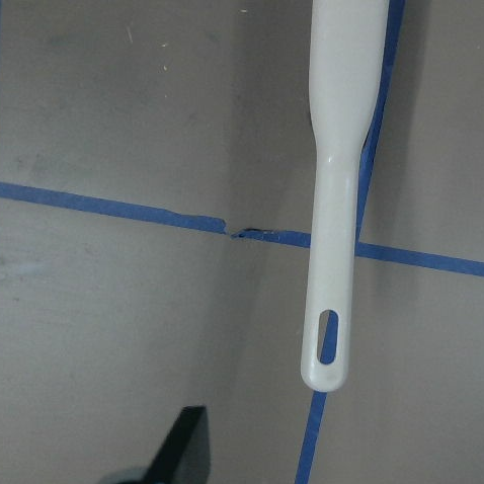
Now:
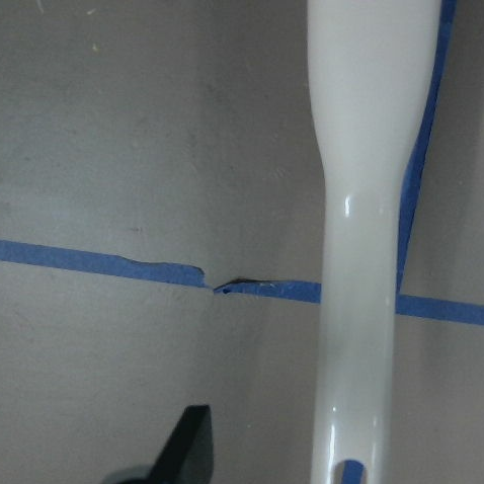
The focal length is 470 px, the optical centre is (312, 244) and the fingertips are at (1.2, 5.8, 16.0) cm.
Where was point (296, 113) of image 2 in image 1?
[294, 117]
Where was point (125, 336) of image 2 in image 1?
[166, 270]
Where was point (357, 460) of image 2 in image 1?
[335, 311]
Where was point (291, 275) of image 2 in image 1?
[285, 227]
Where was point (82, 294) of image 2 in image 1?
[138, 237]
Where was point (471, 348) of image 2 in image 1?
[406, 282]
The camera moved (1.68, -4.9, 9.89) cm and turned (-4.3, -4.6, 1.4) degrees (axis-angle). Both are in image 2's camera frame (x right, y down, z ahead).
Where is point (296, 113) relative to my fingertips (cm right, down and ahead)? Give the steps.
Match in image 1: (294, 117)
Lens distortion: small
Corrected for the turn = (294, 117) rotated by (4.3, 4.6, -1.4) degrees = (328, 78)
Parallax in y = 78 - 113 = -35 px
Pixels from centre = 78 - 244 = -166 px
Depth = (focal length * move down - pixels from centre * move ahead) / parallax = (470 * (-4.9) - (-166) * 9.89) / (-35) = (-2303 - (-1641.74)) / (-35) = -661.26 / (-35) = 18.9 cm
Right of the camera = (x - centre x) * depth / focal length = (296 - 312) * 18.9 / 470 = -0.6 cm
Down from the camera = (y - centre y) * depth / focal length = (113 - 244) * 18.9 / 470 = -5.3 cm
Offset = (right, down, depth) - fingertips = (-0.6, -5.3, 18.9) - (1.2, 5.8, 16.0) = (-1.8, -11.1, 2.9) cm
Would the fingertips close on that exact spot? no
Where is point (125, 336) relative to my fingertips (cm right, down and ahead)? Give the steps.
Match in image 1: (166, 270)
Lens distortion: small
Corrected for the turn = (166, 270) rotated by (4.3, 4.6, -1.4) degrees = (207, 238)
Parallax in y = 238 - 336 = -98 px
Pixels from centre = 238 - 244 = -6 px
Depth = (focal length * move down - pixels from centre * move ahead) / parallax = (470 * (-4.9) - (-6) * 9.89) / (-98) = (-2303 - (-59.34)) / (-98) = -2243.66 / (-98) = 22.9 cm
Right of the camera = (x - centre x) * depth / focal length = (125 - 312) * 22.9 / 470 = -9.1 cm
Down from the camera = (y - centre y) * depth / focal length = (336 - 244) * 22.9 / 470 = 4.5 cm
Offset = (right, down, depth) - fingertips = (-9.1, 4.5, 22.9) - (1.2, 5.8, 16.0) = (-10.3, -1.3, 6.9) cm
Would the fingertips close on that exact spot? no
